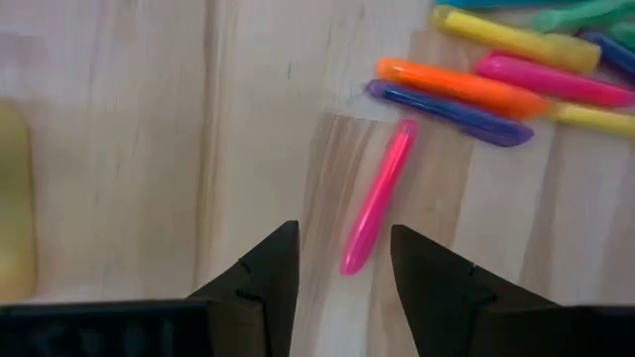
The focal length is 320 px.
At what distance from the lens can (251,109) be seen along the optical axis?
165 millimetres

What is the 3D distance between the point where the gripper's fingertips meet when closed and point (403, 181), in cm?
7.6

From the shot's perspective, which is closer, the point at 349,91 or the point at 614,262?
the point at 349,91

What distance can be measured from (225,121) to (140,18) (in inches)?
2.51

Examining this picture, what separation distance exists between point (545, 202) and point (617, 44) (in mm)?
87

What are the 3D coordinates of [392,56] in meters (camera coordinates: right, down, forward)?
(0.037, -0.064, 0.164)

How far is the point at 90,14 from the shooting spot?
155 millimetres

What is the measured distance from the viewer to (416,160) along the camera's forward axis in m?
0.173

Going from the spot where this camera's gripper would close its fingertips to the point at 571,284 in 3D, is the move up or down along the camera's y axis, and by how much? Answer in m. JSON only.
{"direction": "down", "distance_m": 0.042}

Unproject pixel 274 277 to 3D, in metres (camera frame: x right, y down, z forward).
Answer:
(-0.010, 0.021, 0.069)

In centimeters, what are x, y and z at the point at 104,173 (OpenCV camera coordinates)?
(-11.3, -0.5, 16.7)

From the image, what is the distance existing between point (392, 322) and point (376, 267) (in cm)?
3.6

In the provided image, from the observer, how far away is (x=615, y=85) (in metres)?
0.166

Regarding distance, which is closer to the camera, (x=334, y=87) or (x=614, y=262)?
(x=334, y=87)

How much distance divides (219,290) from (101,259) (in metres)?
0.151

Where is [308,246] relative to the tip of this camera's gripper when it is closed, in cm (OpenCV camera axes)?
(-1.7, 1.7, 6.8)

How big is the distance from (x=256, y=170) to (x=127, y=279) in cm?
9.5

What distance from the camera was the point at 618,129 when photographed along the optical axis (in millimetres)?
168

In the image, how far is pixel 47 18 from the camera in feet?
0.507

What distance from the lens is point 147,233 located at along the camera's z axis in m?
0.173

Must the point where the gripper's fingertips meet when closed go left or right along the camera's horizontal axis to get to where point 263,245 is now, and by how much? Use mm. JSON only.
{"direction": "left", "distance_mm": 25}

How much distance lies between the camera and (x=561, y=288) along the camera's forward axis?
188 mm

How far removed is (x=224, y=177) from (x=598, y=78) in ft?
0.663

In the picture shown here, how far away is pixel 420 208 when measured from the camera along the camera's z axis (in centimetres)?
17.7

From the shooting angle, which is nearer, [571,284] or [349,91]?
[349,91]
